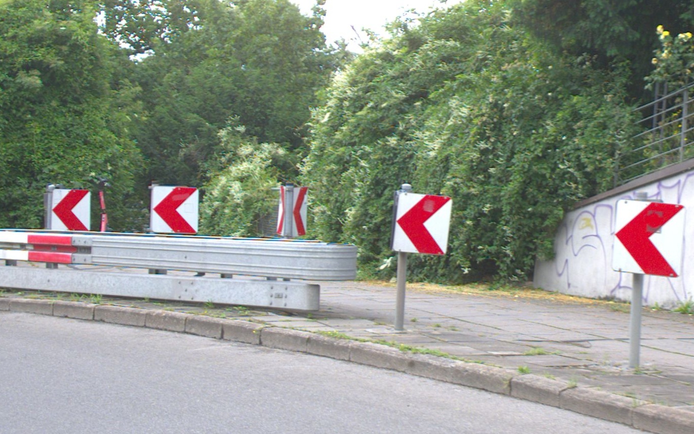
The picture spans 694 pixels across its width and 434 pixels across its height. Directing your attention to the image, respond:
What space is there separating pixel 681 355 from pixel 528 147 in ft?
23.5

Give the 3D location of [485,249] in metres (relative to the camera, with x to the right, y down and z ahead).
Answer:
(1.76, 0.40, 21.93)

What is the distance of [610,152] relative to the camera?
784 inches

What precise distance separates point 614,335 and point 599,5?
5.12 meters

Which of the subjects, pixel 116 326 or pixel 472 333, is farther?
pixel 116 326

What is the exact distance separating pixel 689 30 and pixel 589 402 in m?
10.4

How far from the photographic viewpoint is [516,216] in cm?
2077

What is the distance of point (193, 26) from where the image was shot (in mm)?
46442

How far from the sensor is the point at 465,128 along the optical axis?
21.3 m

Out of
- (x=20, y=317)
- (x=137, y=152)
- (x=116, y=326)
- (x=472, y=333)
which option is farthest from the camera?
(x=137, y=152)

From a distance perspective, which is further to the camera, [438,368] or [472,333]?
[472,333]

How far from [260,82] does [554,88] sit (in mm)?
17671

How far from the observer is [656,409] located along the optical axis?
10231mm

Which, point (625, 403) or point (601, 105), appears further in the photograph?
point (601, 105)

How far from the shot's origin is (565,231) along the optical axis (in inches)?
818

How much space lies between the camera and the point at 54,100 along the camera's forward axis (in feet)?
111

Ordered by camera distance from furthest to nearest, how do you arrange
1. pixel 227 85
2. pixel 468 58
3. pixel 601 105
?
pixel 227 85, pixel 468 58, pixel 601 105

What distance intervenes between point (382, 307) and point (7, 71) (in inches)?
696

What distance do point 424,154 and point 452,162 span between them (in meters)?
1.19

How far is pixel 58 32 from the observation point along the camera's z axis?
111 feet

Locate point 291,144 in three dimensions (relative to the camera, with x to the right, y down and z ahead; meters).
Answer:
(-1.16, -1.51, 36.31)

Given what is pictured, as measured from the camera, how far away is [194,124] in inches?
1460

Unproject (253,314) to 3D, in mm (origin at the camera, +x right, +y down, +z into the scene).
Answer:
(-874, 904, 16198)
